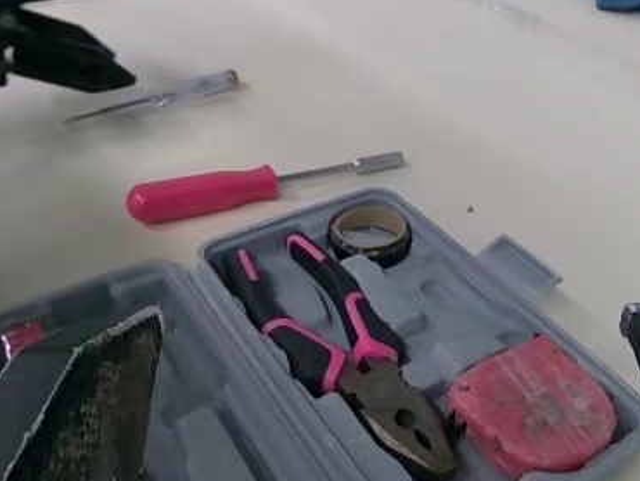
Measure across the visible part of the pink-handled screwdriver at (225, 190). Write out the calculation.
Physical span ≈ 17.1 cm
Edge pixels: (126, 207), (405, 161)
Span in pixels = √((405 − 126)² + (207 − 161)²) = 283 px
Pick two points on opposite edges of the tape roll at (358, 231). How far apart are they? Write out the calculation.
Physical span ≈ 4.3 cm
Edge pixels: (329, 226), (410, 242)
Span in pixels = √((410 − 329)² + (242 − 226)²) = 83 px
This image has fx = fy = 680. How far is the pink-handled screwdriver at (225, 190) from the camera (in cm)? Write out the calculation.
Depth = focal length × physical span / span in pixels = 680 × 17.1 / 283 = 41.1 cm
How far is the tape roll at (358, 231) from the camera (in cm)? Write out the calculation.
Depth = focal length × physical span / span in pixels = 680 × 4.3 / 83 = 35.2 cm
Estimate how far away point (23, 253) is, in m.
0.36
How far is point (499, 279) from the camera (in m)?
0.32
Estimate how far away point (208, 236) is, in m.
0.37
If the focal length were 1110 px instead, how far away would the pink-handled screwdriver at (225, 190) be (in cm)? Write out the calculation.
Depth = focal length × physical span / span in pixels = 1110 × 17.1 / 283 = 67.1 cm
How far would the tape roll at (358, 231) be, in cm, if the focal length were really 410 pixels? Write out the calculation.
Depth = focal length × physical span / span in pixels = 410 × 4.3 / 83 = 21.2 cm
